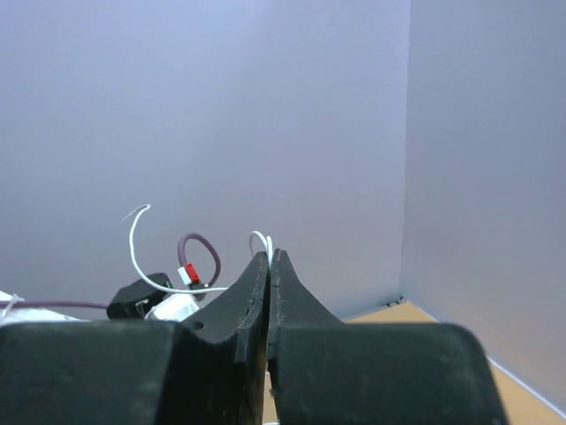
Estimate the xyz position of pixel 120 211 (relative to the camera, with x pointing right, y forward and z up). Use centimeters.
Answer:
(-31.2, 67.5, 0.2)

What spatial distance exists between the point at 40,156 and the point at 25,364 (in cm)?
70.4

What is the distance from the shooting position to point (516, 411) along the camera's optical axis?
61.0cm

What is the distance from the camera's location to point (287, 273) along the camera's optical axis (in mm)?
114

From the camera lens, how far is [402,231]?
3.088 ft

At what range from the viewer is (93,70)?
59.7cm

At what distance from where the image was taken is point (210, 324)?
0.074 m

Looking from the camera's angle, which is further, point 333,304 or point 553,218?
point 333,304

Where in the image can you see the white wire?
(261, 237)

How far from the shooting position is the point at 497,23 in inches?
23.40

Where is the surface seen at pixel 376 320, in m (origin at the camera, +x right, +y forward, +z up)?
(0.238, 0.885, -0.273)

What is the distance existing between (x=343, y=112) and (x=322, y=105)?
0.054m

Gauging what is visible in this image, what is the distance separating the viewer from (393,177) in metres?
0.885

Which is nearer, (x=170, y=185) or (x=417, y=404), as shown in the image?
(x=417, y=404)

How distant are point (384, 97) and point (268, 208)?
371 mm

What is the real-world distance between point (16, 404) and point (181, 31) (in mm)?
706

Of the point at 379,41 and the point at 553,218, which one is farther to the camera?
the point at 379,41

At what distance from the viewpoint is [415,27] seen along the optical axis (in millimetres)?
776
